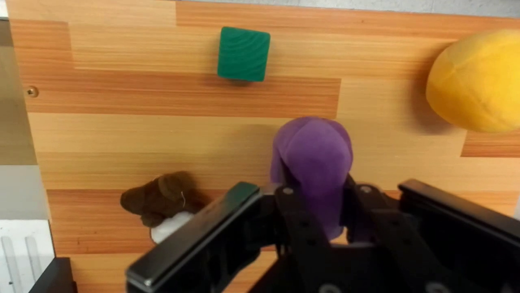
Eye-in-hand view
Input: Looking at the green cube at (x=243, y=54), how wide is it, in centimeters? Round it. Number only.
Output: 3
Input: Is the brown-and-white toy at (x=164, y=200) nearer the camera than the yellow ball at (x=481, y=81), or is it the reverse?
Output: yellow ball
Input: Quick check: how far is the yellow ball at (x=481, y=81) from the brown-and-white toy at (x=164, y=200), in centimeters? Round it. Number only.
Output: 22
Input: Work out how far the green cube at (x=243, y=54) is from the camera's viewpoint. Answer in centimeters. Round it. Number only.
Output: 18
